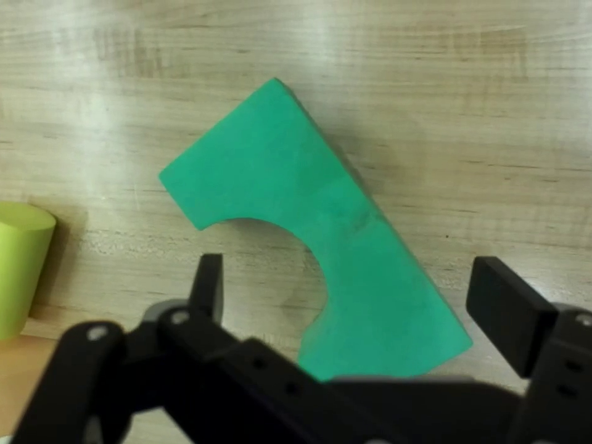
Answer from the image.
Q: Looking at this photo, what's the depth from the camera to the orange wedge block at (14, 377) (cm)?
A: 25.0 centimetres.
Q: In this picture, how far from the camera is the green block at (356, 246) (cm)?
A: 21.5 centimetres.
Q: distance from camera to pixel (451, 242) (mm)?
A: 247 millimetres.
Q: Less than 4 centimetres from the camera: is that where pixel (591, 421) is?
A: No.
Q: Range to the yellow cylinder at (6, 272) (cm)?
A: 25.1 centimetres.
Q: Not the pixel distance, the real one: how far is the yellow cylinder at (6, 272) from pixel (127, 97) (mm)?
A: 123 millimetres.
